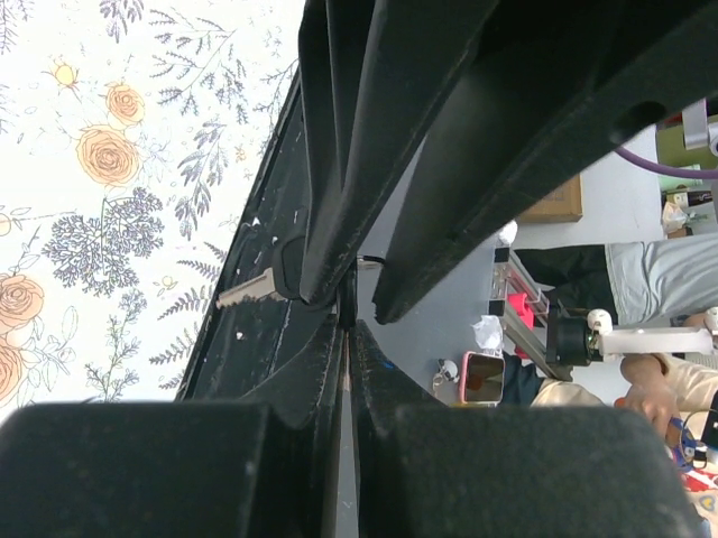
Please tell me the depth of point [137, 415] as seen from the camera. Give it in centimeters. 3.3
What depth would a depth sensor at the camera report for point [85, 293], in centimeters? 27.0
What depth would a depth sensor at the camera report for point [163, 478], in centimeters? 3.0
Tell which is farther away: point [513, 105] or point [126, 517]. point [513, 105]
